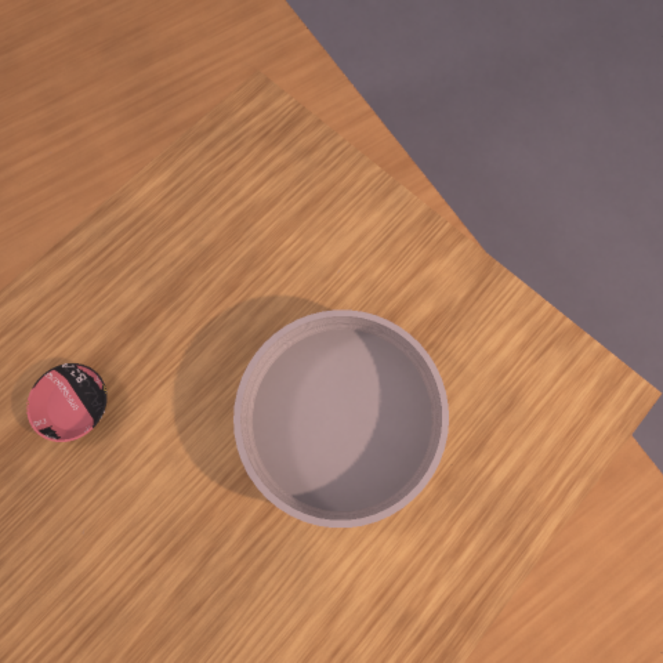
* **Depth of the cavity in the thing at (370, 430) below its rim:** 3.0 cm
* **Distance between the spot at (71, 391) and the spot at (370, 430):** 20.4 cm
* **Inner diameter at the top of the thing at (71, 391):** 4.8 cm
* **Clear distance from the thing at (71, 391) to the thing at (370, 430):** 9.0 cm
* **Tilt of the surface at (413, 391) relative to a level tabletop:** 0 degrees
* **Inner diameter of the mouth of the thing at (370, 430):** 12.2 cm
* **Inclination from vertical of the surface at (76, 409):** 90 degrees
